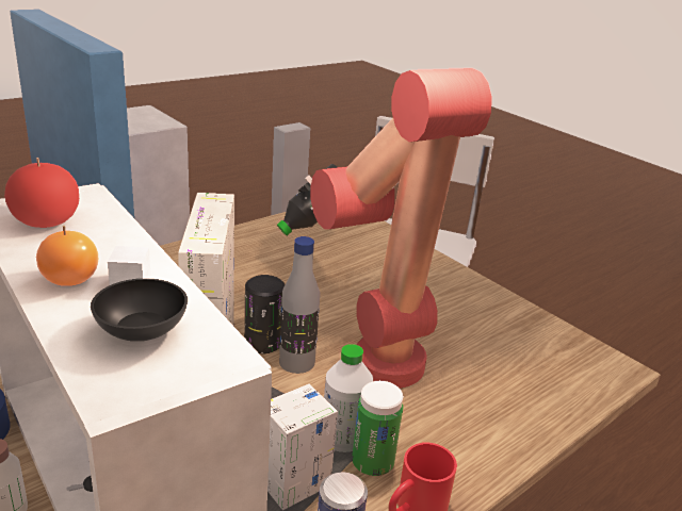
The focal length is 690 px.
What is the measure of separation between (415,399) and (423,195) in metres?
0.347

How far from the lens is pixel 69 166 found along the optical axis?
7.099ft

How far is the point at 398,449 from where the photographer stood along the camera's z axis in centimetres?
100.1

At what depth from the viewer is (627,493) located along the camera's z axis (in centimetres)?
210.0

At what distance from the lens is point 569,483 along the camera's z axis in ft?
6.954

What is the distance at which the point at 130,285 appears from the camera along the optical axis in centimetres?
71.4

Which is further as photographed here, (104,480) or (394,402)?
(394,402)

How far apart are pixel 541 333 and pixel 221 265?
0.667 m

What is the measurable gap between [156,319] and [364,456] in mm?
379

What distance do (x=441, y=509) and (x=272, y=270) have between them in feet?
2.205

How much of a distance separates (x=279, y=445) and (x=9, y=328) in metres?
0.435

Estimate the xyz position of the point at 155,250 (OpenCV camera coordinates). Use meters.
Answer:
(-0.221, -0.006, 0.834)

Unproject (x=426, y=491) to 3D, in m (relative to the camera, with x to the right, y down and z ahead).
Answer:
(0.108, 0.296, 0.861)

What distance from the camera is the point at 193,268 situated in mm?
929

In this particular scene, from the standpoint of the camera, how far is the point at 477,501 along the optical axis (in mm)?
926

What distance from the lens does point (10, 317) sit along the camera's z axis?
98.5 cm

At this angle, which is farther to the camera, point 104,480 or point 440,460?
point 440,460

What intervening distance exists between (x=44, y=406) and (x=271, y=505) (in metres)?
0.368

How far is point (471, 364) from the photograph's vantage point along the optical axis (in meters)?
1.193

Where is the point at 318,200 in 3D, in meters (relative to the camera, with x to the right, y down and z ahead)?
(-0.035, -0.084, 1.060)
